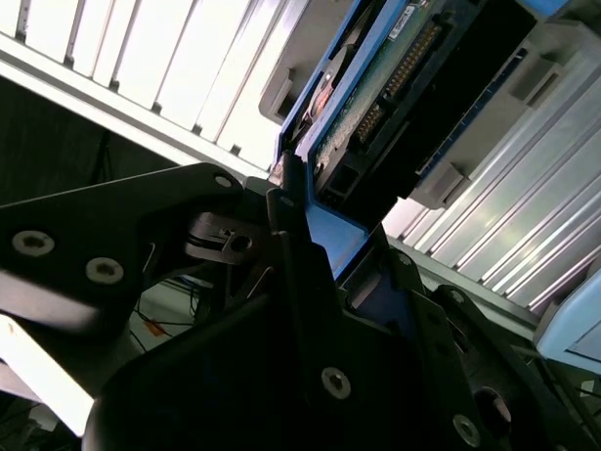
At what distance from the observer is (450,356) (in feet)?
0.290

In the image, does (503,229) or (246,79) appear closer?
(246,79)

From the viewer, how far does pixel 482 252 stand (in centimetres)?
42.8

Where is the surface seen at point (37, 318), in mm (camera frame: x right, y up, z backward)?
(-46, -16, -67)

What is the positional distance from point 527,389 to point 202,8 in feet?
1.073

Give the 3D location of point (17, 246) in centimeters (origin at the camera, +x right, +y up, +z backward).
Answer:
(-5.0, -0.4, -6.7)

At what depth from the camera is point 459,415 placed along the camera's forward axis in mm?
75

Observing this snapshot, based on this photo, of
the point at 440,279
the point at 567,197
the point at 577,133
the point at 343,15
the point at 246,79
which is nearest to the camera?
the point at 343,15

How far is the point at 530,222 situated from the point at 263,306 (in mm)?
409

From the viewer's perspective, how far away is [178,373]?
6.2 centimetres

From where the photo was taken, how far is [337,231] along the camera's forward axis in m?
0.136

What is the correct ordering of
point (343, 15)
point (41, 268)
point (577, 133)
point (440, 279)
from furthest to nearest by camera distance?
point (440, 279), point (577, 133), point (343, 15), point (41, 268)

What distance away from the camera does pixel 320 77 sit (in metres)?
0.224

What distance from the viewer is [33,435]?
6.122 feet

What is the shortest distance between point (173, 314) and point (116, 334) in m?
1.452

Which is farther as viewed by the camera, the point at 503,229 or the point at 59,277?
the point at 503,229

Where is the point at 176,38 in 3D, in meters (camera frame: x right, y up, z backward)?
(-0.103, 0.155, -0.316)

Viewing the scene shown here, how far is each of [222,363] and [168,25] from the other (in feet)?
1.054

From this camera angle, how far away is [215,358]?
6.8 centimetres

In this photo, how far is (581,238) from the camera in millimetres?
417

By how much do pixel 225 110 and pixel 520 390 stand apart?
1.033 feet

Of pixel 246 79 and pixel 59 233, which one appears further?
pixel 246 79

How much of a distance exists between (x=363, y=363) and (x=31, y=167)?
1479 mm
